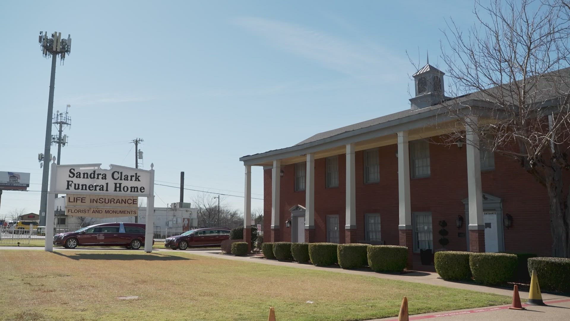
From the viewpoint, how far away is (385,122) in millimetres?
19578

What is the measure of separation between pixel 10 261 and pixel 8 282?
6924mm

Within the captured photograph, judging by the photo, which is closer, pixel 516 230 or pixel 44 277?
pixel 44 277

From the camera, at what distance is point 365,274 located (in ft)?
56.3

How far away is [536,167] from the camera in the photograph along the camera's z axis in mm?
16359

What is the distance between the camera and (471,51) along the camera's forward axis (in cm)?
1539

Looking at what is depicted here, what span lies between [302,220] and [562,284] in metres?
18.3

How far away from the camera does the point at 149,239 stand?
27.8 metres

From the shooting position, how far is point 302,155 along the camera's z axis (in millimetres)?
26812

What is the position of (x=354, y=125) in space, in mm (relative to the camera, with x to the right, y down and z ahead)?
(4253, -2122, 30547)

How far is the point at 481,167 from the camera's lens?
2000 cm

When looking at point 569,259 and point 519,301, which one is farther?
point 569,259

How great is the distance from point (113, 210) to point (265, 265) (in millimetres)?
10041

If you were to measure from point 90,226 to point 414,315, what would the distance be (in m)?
26.4

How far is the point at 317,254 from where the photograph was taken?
810 inches

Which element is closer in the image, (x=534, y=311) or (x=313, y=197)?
(x=534, y=311)

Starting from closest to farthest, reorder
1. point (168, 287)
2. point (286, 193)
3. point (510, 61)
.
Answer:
point (168, 287), point (510, 61), point (286, 193)

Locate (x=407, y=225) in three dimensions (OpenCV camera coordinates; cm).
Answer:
(453, 238, 1853)

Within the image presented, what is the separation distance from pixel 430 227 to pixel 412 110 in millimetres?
7000

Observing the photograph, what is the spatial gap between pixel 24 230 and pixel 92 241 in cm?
1150

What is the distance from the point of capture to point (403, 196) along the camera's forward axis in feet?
61.7

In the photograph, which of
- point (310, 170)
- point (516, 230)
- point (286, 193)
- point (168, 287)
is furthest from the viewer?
point (286, 193)

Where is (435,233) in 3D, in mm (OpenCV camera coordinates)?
(6511, 3131, 21656)
